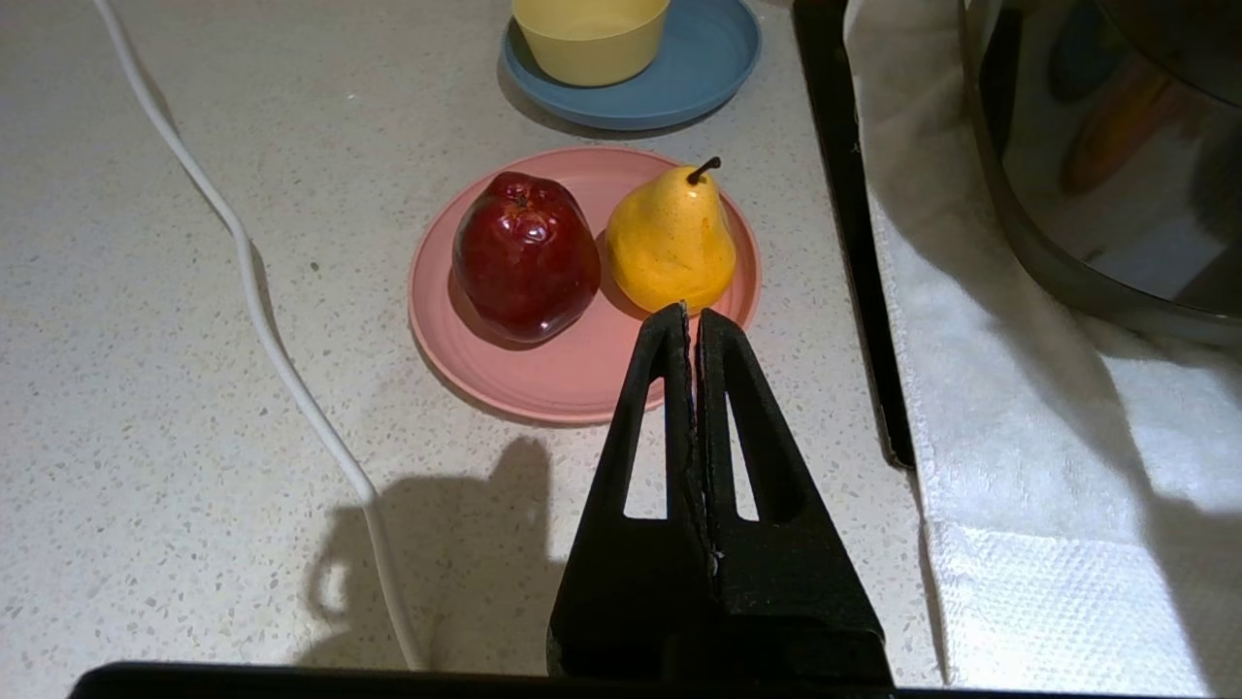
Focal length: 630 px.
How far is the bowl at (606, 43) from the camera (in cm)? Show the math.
Real size ≈ 9.3 cm
Opposite edges: (527, 43), (659, 43)
Size in pixels = 659 - 527 = 132 px
Depth = focal length * real size / size in pixels = 630 * 9.3 / 132 = 44.4 cm
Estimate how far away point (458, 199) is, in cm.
38.1
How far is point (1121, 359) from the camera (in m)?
0.325
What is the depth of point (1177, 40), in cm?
22.5
